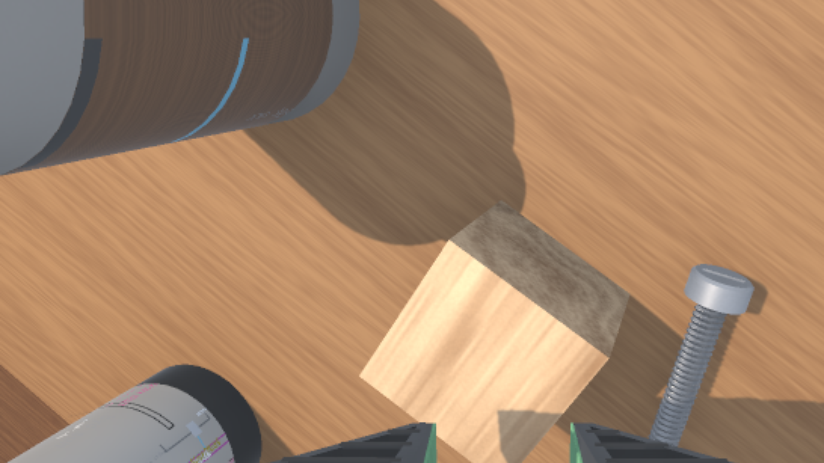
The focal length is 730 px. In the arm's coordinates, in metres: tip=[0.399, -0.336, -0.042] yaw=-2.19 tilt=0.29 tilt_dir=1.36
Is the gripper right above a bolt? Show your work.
Bolt: pixel (687, 374)
Spot straight below the gripper: (527, 399)
Error right in the picture ≈ 0.034 m
Error up in the picture ≈ -0.004 m
Picture right, in the arm's axes = (cos(yaw), sin(yaw)) = (cos(-2.19), sin(-2.19)) = (-0.580, -0.814)
Picture up, in the arm's axes = (-sin(yaw), cos(yaw)) = (0.814, -0.580)
Move = error right * picture right + error up * picture up = 0.034 * (-0.580, -0.814) + (-0.004) * (0.814, -0.580) = (-0.023, -0.025) m
Target = tip + move = (0.399, -0.336) + (-0.023, -0.025) = (0.376, -0.361) m
Length of the move = sqrt((-0.023)^2 + (-0.025)^2) = 0.034 m
Lined up (within 0.02 m)? 0.034 >= 0.02, so no
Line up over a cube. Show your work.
Cube: pixel (498, 340)
Spot straight below the gripper: (527, 399)
Error right in the picture ≈ -0.006 m
Error up in the picture ≈ 0.014 m
Picture right, in the arm's axes = (cos(yaw), sin(yaw)) = (cos(-2.19), sin(-2.19)) = (-0.580, -0.814)
Picture up, in the arm's axes = (-sin(yaw), cos(yaw)) = (0.814, -0.580)
Move = error right * picture right + error up * picture up = -0.006 * (-0.580, -0.814) + 0.014 * (0.814, -0.580) = (0.015, -0.003) m
Target = tip + move = (0.399, -0.336) + (0.015, -0.003) = (0.414, -0.339) m
Length of the move = sqrt(0.015^2 + (-0.003)^2) = 0.015 m
Lined up before the move (within 0.02 m)? 0.015 < 0.02, so yes
